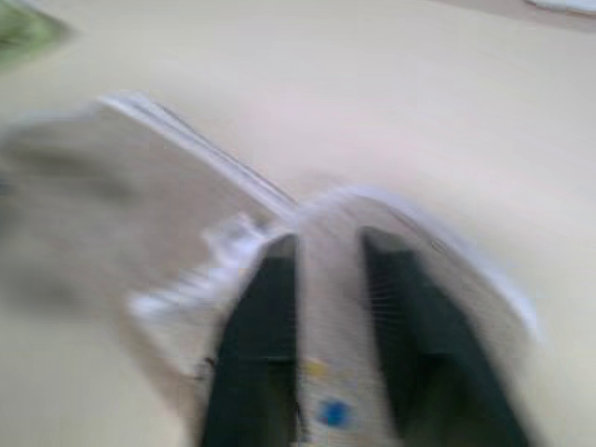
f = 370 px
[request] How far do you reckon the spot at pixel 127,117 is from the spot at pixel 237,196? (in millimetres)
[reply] 131 mm
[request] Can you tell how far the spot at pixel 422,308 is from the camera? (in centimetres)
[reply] 6.6 cm
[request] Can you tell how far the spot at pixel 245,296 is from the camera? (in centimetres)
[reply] 7.1 cm
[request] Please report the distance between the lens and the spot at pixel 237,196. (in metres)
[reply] 0.215 m
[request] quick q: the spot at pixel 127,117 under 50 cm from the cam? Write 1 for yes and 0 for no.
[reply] 1
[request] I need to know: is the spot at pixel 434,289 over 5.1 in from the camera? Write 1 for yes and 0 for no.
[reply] 0
